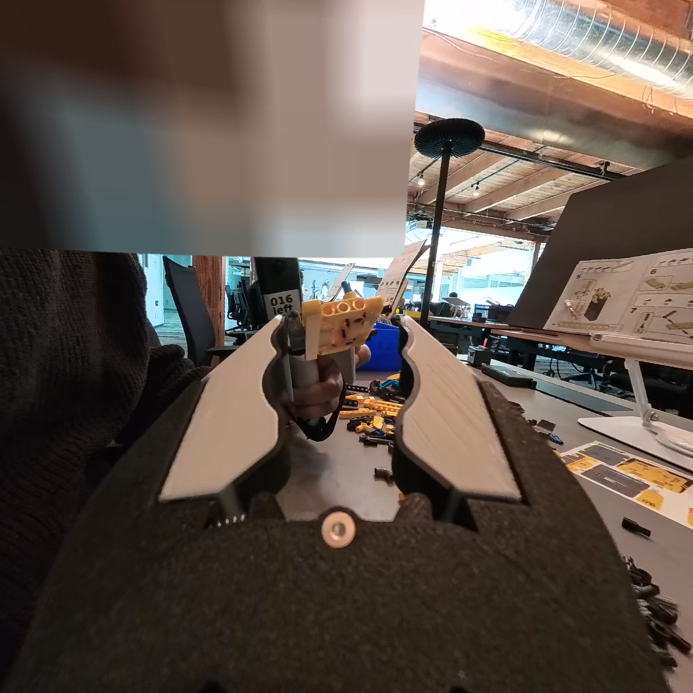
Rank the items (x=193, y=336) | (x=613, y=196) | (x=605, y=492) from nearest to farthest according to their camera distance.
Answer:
(x=605, y=492) → (x=613, y=196) → (x=193, y=336)

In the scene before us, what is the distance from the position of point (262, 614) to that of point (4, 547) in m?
0.229

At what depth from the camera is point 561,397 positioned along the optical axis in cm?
60.0

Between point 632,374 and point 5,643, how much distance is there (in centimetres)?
65.9

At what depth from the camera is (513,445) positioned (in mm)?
72

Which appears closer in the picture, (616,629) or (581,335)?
(616,629)

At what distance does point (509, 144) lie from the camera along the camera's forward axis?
4.044m

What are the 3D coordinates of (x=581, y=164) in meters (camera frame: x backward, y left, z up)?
(-4.348, -3.516, 2.723)

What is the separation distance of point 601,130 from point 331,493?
4.004 meters

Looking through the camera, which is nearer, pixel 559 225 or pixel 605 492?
pixel 605 492

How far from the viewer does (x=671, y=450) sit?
38.0 centimetres

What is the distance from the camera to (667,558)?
208mm

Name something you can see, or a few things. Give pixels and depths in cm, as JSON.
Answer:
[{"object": "stand", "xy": [635, 386], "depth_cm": 43.0}]

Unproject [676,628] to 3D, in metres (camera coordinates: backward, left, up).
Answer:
(-0.160, -0.181, -0.155)

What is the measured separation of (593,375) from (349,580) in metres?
4.912

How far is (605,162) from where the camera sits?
14.011 feet

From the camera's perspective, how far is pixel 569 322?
46.0 cm

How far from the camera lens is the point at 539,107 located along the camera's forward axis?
2.503 metres
